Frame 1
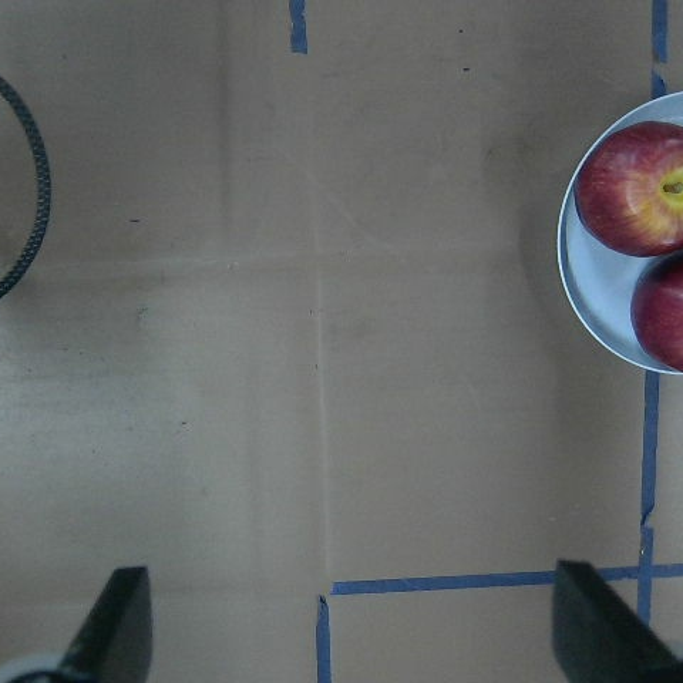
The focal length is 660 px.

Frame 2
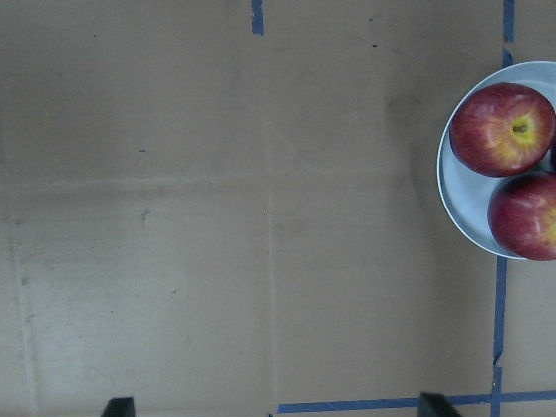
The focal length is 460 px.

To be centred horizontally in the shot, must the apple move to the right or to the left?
left
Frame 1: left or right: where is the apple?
right
